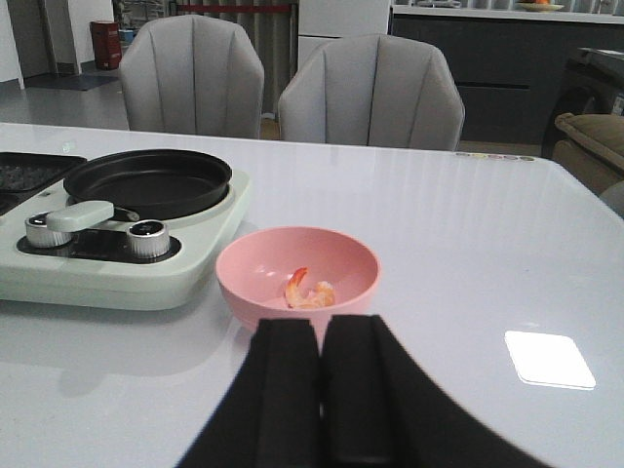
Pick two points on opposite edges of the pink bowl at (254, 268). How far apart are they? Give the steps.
Physical size ≈ 12.2 cm
Edges: (216, 267), (372, 294)
Apparent size = √((372 − 216)² + (294 − 267)²) = 158 px
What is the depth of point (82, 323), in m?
0.402
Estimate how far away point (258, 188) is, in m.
0.683
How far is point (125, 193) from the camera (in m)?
0.510
